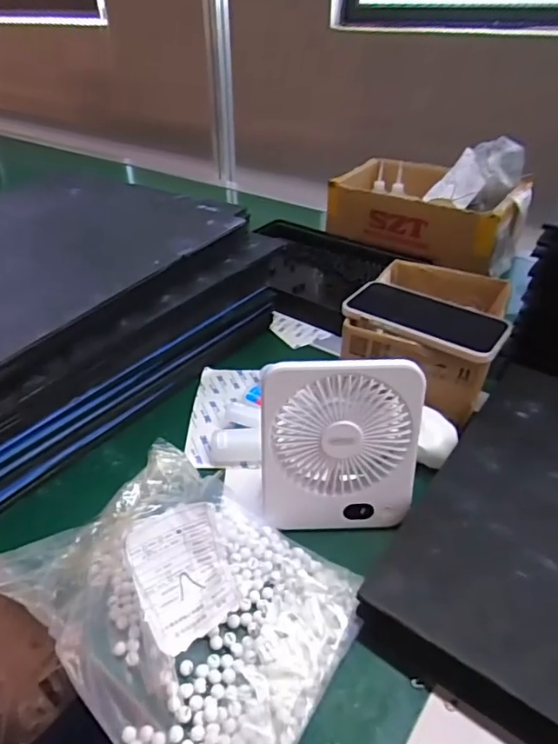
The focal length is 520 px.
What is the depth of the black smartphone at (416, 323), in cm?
56.6
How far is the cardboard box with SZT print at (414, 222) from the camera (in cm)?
89.3
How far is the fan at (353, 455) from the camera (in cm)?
44.1
